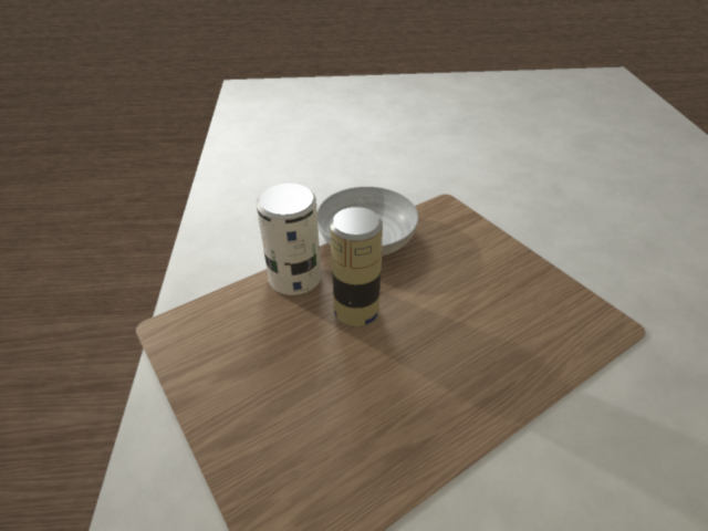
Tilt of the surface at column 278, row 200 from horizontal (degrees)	0
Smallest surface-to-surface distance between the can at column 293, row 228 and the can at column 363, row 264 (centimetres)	3.6
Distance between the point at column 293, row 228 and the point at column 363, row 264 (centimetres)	9.0
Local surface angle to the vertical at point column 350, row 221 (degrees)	90
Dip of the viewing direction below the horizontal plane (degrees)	42
